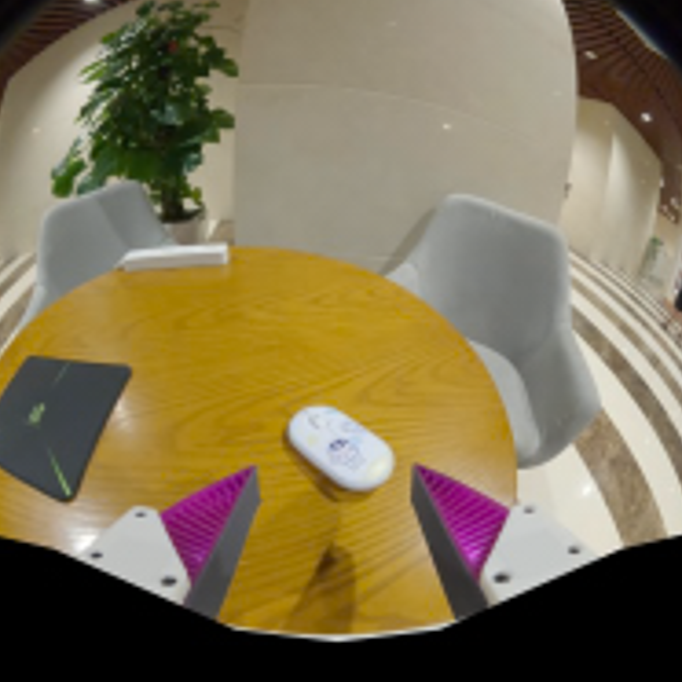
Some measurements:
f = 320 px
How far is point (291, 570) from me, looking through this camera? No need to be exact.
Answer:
That's 191 millimetres.
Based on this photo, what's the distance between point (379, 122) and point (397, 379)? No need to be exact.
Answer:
It comes to 916 millimetres.
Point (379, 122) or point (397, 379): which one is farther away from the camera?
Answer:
Point (379, 122) is further away.
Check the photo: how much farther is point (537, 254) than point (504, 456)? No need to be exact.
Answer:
Something like 610 millimetres.
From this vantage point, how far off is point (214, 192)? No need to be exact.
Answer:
Close to 3112 millimetres.
